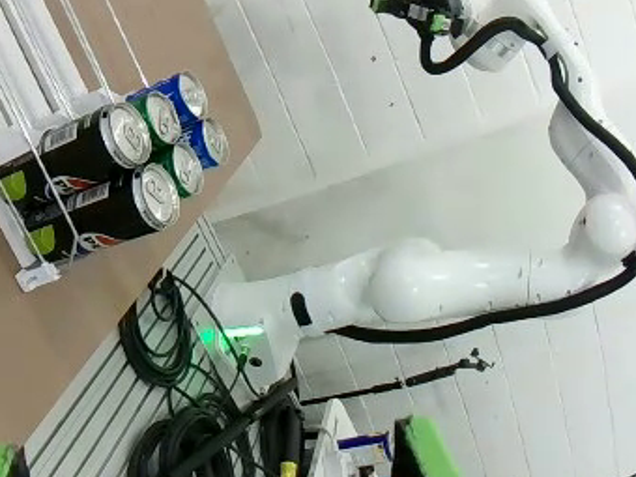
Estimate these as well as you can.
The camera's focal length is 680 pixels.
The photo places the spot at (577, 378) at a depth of 240 centimetres.
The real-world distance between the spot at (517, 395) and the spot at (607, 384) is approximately 35 centimetres.
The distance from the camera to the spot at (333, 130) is 219 centimetres.
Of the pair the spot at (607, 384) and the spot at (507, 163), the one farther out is the spot at (607, 384).
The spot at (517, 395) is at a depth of 249 centimetres.
